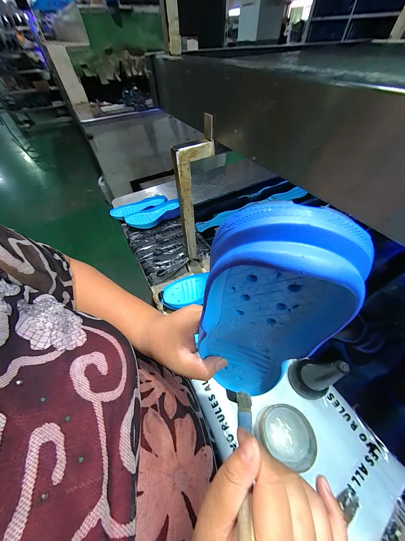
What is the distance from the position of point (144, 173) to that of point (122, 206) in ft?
2.946

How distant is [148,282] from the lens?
0.553 metres

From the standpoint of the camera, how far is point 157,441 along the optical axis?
201 mm

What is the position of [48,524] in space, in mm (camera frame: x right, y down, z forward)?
(-80, 132, 96)

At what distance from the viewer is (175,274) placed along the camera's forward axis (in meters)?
0.561

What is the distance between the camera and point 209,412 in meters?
0.353

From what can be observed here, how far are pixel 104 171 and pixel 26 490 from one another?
1674 millimetres

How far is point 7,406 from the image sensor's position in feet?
0.340

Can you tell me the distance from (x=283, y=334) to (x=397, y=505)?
418mm

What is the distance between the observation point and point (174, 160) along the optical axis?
33.8cm

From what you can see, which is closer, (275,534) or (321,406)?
(275,534)

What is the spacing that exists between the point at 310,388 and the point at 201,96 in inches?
24.92

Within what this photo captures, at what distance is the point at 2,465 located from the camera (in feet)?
0.310

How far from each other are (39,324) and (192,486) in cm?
23.1

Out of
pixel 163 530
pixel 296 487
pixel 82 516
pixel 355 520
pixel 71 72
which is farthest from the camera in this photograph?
pixel 71 72

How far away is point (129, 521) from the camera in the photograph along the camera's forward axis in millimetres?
125

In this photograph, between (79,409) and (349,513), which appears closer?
(79,409)

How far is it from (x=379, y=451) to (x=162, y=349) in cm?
42.0

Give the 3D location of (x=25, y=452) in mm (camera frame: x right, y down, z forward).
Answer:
(-96, 99, 101)

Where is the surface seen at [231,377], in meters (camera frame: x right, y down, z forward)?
(0.035, 0.128, 0.222)

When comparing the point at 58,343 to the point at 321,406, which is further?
the point at 321,406

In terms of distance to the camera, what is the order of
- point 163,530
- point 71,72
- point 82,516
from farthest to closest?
point 71,72, point 163,530, point 82,516

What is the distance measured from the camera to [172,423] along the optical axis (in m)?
0.225
